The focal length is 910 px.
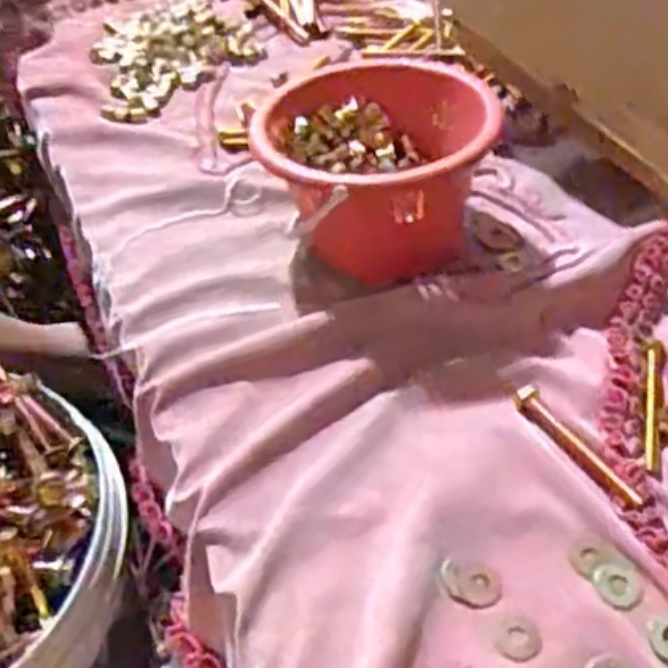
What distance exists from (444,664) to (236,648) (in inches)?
4.45

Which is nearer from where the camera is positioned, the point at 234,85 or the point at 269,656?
the point at 269,656

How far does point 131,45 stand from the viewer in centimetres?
86.9

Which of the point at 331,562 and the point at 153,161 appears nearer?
the point at 331,562

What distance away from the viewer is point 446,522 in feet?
1.784

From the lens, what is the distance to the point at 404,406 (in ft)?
1.971

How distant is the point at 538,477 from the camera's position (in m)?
0.559

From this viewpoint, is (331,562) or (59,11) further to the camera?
(59,11)

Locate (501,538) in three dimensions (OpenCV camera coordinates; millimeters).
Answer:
(99, 120, 540)

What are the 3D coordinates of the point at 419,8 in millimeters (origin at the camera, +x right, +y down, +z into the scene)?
(87, -333, 906)

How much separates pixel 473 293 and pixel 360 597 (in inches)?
9.21

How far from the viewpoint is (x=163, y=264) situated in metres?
0.692

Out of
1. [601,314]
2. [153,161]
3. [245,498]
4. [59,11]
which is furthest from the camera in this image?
[59,11]

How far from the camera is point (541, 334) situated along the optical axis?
2.095 feet

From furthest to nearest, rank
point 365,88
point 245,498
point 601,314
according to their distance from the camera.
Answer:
1. point 365,88
2. point 601,314
3. point 245,498

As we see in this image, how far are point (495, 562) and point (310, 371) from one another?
17.5 centimetres

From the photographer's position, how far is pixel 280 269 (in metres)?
0.679

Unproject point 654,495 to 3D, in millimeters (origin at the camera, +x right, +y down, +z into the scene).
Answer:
(193, 97, 543)

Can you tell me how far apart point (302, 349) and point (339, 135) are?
7.55 inches

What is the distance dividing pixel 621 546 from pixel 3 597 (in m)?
0.398

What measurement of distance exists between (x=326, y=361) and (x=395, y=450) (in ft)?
0.272

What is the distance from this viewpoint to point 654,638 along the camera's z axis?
494 millimetres

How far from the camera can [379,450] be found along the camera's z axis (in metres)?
0.575
